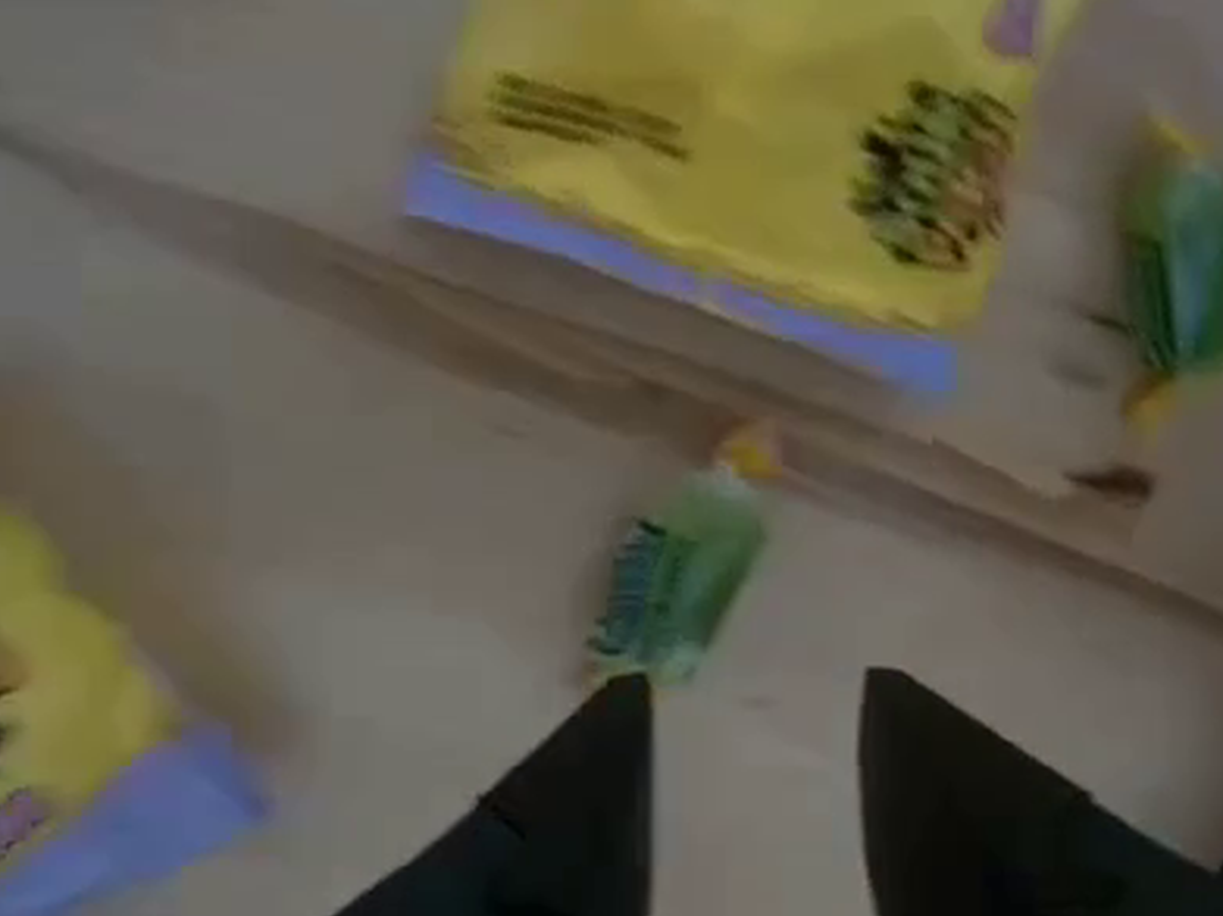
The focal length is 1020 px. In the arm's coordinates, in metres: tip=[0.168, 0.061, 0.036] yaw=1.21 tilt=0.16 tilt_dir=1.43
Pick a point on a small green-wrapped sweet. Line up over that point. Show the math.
Small green-wrapped sweet: pixel (680, 570)
Going straight down, the gripper lands at: (665, 565)
Error right in the picture ≈ 0.002 m
Error up in the picture ≈ 0.000 m
Picture right, in the arm's axes = (cos(yaw), sin(yaw)) = (cos(1.21), sin(1.21)) = (0.353, 0.936)
Picture up, in the arm's axes = (-sin(yaw), cos(yaw)) = (-0.936, 0.353)
Move = error right × picture right + error up × picture up = 0.002 × (0.353, 0.936) + 0.000 × (-0.936, 0.353) = (0.001, 0.002) m
New position = tip + move = (0.168, 0.061) + (0.001, 0.002) = (0.169, 0.063) m
Distance to move = √(0.001² + 0.002²) = 0.002 m
Lined up before moving (within 0.02 m)? 0.002 < 0.02, so yes
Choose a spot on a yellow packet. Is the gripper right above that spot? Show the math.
Yellow packet: pixel (727, 123)
Going straight down, the gripper lands at: (665, 565)
Error right in the picture ≈ 0.007 m
Error up in the picture ≈ 0.061 m
Picture right, in the arm's axes = (cos(yaw), sin(yaw)) = (cos(1.21), sin(1.21)) = (0.353, 0.936)
Picture up, in the arm's axes = (-sin(yaw), cos(yaw)) = (-0.936, 0.353)
Move = error right × picture right + error up × picture up = 0.007 × (0.353, 0.936) + 0.061 × (-0.936, 0.353) = (-0.055, 0.028) m
New position = tip + move = (0.168, 0.061) + (-0.055, 0.028) = (0.113, 0.089) m
Distance to move = √((-0.055)² + 0.028²) = 0.062 m
Lined up (within 0.02 m)? 0.062 ≥ 0.02, so no
